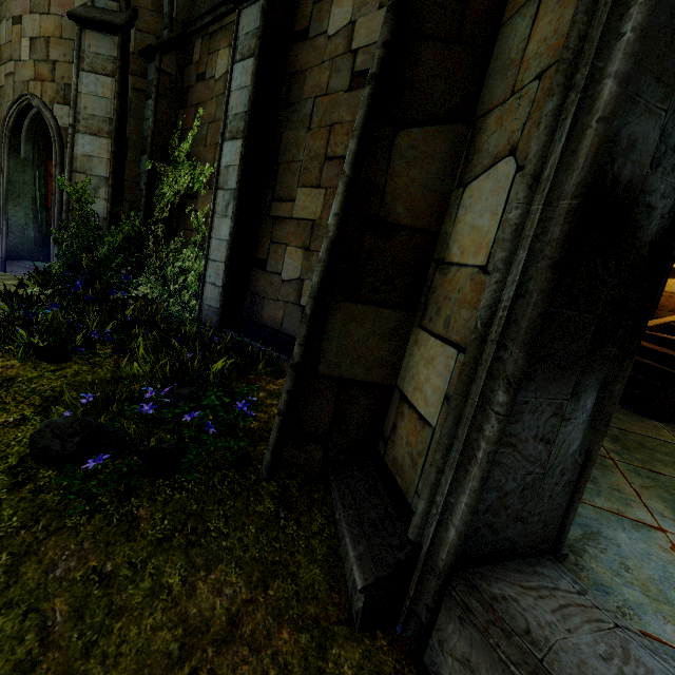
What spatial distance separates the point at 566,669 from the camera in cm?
127

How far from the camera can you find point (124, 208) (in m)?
7.77

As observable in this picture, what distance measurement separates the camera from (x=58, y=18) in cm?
715

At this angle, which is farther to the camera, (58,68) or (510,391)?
(58,68)

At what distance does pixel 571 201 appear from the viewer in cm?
122

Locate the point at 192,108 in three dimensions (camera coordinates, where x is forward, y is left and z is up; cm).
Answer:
(724, 311, 492)

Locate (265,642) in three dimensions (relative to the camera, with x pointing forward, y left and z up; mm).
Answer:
(1580, 338, -1429)

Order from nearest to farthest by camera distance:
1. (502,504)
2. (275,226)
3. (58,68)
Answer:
(502,504) → (275,226) → (58,68)

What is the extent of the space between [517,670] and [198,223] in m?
7.49

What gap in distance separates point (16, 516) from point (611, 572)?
3.42 m

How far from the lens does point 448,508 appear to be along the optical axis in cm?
160

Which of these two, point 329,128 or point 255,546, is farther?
point 329,128

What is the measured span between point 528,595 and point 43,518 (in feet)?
8.04

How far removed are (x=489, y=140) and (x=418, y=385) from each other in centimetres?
142

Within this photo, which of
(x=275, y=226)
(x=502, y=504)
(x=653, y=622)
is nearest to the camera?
(x=502, y=504)

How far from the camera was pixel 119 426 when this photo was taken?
2602 millimetres

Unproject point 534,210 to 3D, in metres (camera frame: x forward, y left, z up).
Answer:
(1.34, -0.78, 0.51)

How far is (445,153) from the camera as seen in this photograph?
2053 millimetres

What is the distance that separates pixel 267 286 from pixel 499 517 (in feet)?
15.6

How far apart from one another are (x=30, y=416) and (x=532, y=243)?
11.4 feet

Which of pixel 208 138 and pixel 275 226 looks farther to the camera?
pixel 208 138

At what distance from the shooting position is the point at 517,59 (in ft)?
5.61

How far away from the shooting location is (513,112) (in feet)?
5.47
